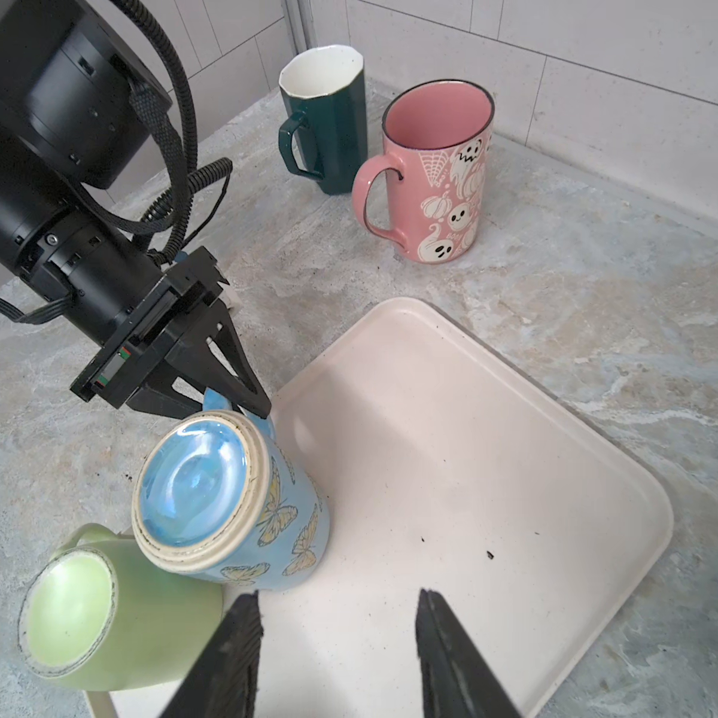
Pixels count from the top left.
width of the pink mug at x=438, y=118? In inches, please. around 3.9 inches
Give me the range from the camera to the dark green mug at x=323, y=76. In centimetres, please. around 42.7 centimetres
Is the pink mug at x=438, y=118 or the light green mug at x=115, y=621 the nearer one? the light green mug
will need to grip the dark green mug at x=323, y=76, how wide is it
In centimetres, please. around 8.2 centimetres
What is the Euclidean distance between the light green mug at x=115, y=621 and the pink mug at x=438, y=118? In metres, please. around 0.420 metres
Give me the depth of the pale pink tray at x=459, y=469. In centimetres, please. around 30.9 centimetres
